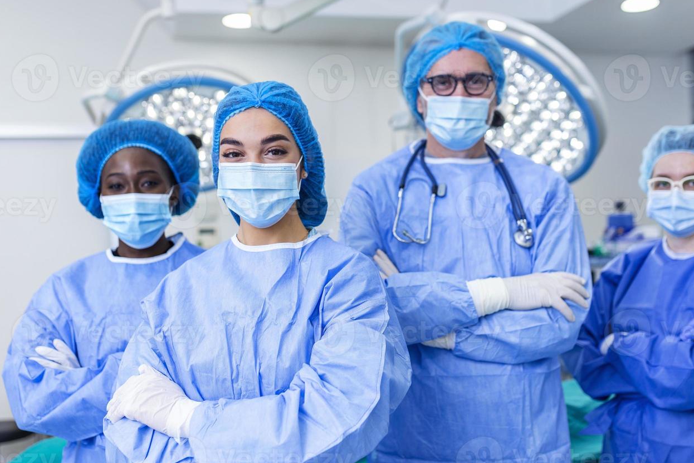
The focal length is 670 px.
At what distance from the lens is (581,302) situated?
145cm

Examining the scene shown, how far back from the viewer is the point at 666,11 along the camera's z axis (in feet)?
10.4

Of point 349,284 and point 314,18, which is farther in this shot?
point 314,18

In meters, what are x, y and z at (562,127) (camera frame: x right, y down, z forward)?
(0.63, -0.31, 1.94)

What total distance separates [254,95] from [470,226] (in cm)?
63

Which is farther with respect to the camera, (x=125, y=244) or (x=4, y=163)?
(x=4, y=163)

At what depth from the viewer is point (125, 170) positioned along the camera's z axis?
1.60 metres

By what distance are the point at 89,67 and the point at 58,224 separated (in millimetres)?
806

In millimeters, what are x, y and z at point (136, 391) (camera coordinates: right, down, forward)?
(-325, 248, 1043)

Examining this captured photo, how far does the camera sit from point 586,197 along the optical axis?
3.90m

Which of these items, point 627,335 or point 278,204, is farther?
point 627,335

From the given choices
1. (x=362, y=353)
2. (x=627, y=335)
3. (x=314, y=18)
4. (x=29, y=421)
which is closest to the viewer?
(x=362, y=353)

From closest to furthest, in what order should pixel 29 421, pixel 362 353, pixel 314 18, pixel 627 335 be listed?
pixel 362 353
pixel 29 421
pixel 627 335
pixel 314 18

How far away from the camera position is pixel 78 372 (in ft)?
4.62

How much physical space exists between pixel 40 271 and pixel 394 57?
2.15 meters

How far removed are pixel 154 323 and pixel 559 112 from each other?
131 centimetres

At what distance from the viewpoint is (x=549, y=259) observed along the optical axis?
1495 mm

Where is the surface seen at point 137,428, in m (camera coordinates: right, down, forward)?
(-0.32, 0.30, 1.04)

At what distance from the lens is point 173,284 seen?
1.18 m

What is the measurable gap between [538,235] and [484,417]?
43 centimetres

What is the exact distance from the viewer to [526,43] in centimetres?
174

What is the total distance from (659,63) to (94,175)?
11.7 feet

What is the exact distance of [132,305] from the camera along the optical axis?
1.53 meters
